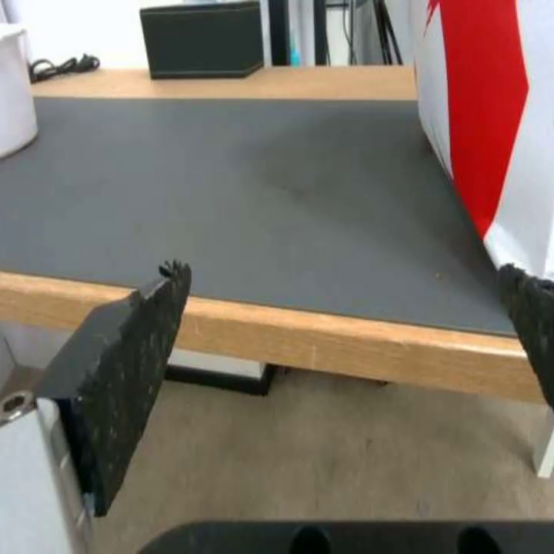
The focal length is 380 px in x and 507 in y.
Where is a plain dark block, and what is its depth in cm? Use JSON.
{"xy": [205, 41], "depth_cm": 70.0}
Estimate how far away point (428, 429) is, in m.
1.14
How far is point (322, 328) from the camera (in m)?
0.21
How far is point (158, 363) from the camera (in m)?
0.11
